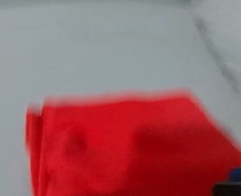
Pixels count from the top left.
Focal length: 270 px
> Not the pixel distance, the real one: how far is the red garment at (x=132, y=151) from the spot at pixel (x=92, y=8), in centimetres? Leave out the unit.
37.0
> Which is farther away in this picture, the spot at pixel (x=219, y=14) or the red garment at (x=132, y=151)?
spot at pixel (x=219, y=14)
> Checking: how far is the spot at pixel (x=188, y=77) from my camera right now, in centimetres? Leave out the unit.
40.5
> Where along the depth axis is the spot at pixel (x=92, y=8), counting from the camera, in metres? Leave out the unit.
0.525
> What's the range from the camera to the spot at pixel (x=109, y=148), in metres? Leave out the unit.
0.245
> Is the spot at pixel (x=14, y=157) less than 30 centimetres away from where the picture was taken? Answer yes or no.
yes
